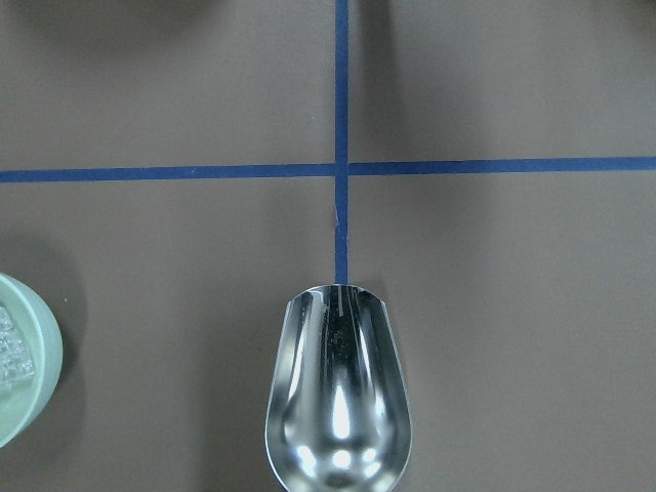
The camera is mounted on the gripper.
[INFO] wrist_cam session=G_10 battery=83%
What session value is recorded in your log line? G_10
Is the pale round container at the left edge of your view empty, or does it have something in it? It has something in it
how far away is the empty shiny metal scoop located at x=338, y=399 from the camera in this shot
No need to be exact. 0.33 m
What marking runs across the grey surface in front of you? Crossing blue lines
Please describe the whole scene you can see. You are looking down at a grey surface divided by blue lines that cross each other. A shiny metal scoop-shaped piece is at the bottom centre, and part of a pale green round container holding clear or whitish pieces shows at the left edge. Soft shadows fall on parts of the surface.
